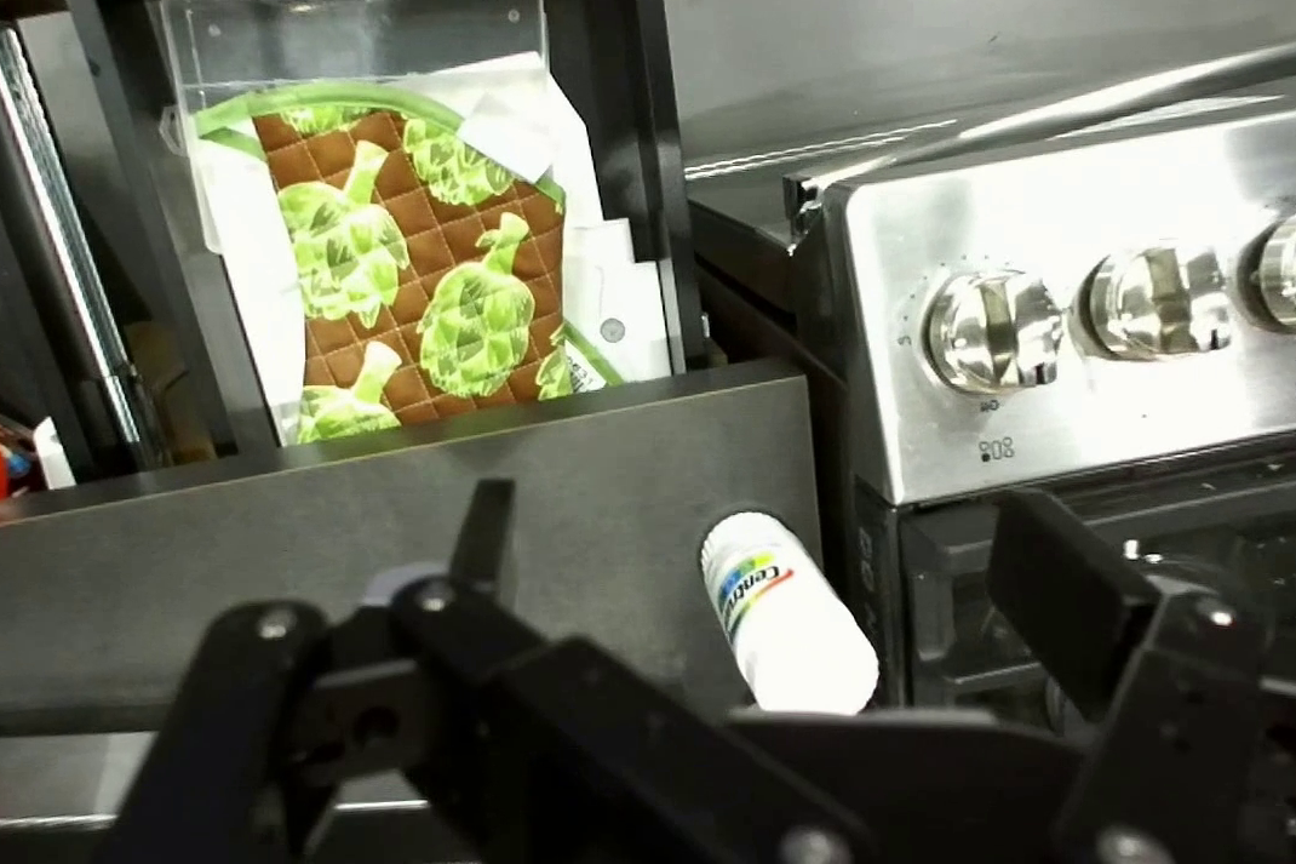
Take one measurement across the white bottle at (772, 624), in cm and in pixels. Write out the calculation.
True size ≈ 4.9 cm
Edges: (729, 646), (834, 594)
Size in the image = sqrt((834 - 729)^2 + (646 - 594)^2) = 117 px
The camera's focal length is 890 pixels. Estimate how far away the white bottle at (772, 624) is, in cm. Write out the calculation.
Depth = focal length * true size / size in the image = 890 * 4.9 / 117 = 37.3 cm
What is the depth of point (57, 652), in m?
0.43
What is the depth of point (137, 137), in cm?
42.8
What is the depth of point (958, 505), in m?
0.37
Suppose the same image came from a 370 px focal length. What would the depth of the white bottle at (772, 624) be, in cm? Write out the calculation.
Depth = focal length * true size / size in the image = 370 * 4.9 / 117 = 15.5 cm
